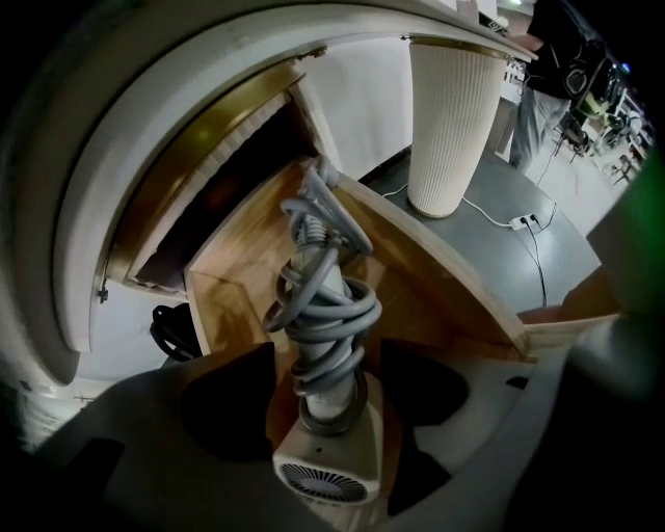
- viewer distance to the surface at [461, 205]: 56.8 centimeters
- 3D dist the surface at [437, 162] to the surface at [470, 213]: 34.6 centimeters
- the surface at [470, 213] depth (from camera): 54.9 centimeters
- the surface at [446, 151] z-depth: 33.6 centimeters
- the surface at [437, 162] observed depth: 38.4 centimeters
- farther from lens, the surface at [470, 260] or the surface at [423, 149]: The surface at [470, 260]
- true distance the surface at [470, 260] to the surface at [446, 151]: 41.1 centimeters
